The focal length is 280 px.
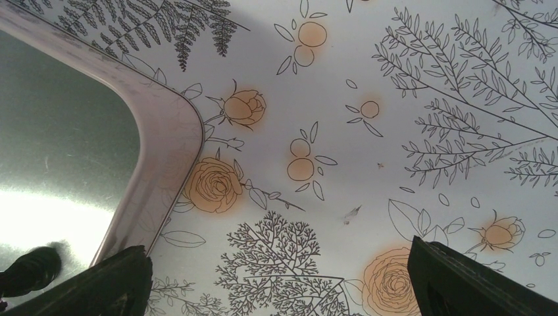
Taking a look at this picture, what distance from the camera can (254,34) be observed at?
127 millimetres

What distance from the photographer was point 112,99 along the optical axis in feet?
0.414

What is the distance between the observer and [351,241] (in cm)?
13.8

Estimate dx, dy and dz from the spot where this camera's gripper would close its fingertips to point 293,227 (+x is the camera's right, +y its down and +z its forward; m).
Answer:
(0.004, -0.001, 0.042)

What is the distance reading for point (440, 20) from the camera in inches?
4.95

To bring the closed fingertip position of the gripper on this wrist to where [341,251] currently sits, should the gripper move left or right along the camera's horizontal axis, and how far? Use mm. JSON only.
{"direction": "right", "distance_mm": 28}

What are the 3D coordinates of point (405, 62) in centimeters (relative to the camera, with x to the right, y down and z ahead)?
(5.7, -4.5, 12.8)

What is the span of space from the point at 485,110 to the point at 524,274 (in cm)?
8.6

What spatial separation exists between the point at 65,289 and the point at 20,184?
102 millimetres

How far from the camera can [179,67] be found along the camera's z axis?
0.422 ft

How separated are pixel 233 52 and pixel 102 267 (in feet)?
0.319

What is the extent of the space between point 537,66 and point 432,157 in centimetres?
6.2

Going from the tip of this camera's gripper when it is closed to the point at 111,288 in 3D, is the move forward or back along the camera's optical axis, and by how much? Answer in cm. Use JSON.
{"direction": "back", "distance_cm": 1.9}

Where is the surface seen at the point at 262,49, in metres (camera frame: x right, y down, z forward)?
(-0.008, -0.050, 0.128)

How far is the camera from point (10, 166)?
0.131 m

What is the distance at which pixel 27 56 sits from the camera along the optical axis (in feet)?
0.408

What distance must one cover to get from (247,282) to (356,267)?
55 millimetres

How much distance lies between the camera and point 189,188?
13.5cm

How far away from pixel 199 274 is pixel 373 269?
0.286 feet

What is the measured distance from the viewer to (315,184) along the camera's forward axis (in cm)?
13.5

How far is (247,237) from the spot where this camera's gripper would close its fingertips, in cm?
4.7

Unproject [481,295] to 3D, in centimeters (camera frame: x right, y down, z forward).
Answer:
(4.7, 3.2, 6.6)
